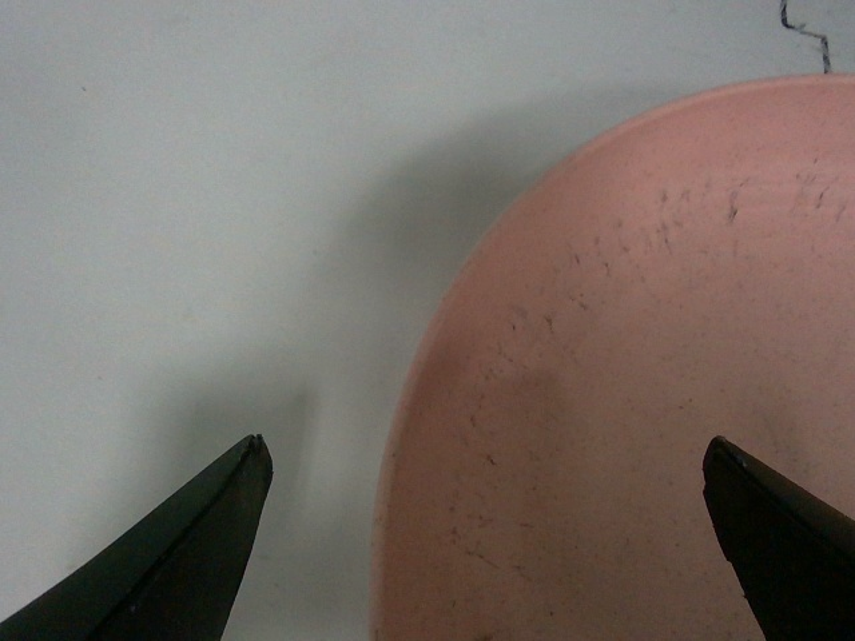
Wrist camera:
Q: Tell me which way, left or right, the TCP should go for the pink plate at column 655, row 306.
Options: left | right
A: right
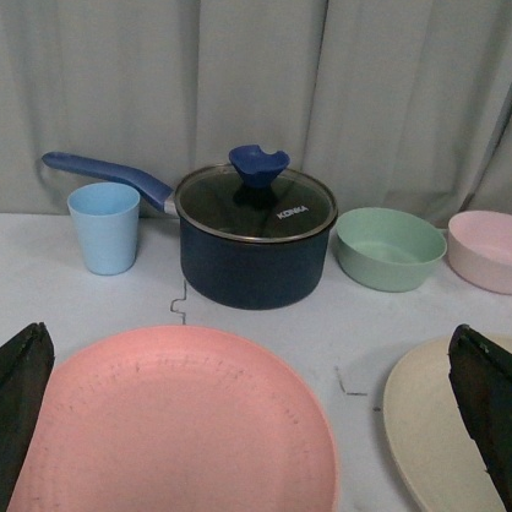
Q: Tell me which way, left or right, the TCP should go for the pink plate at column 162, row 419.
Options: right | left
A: left
